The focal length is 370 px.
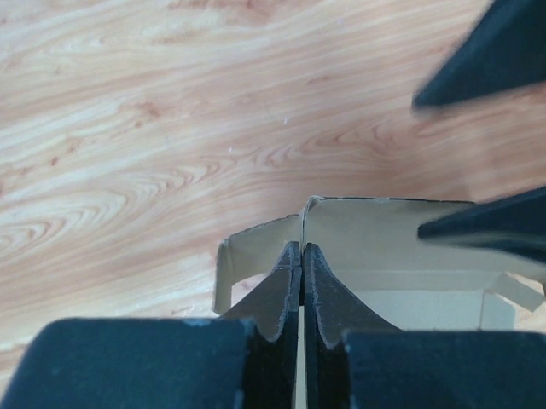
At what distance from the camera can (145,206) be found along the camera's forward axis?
391 mm

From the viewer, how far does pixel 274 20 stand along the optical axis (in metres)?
0.403

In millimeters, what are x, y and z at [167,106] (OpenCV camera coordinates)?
(-111, -104, 402)

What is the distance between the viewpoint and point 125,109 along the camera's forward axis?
1.335 ft

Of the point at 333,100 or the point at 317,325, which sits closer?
the point at 317,325

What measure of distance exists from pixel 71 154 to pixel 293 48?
261 mm

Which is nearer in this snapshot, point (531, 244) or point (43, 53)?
point (531, 244)

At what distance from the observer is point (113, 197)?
0.396 metres

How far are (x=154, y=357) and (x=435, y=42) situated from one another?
437 millimetres

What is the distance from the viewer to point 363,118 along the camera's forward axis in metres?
0.379

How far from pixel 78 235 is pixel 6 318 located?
0.107 meters

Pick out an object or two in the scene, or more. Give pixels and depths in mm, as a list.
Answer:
- box [382,231]: 169 mm

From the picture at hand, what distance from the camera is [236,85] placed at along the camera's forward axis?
39.8 cm

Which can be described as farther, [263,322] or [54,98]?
[54,98]

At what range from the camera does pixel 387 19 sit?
390mm

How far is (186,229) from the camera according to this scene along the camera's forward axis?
38.4 centimetres

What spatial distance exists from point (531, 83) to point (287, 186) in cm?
26.0

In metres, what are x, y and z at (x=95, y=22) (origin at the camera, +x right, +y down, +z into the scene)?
(-0.195, -0.201, 0.423)
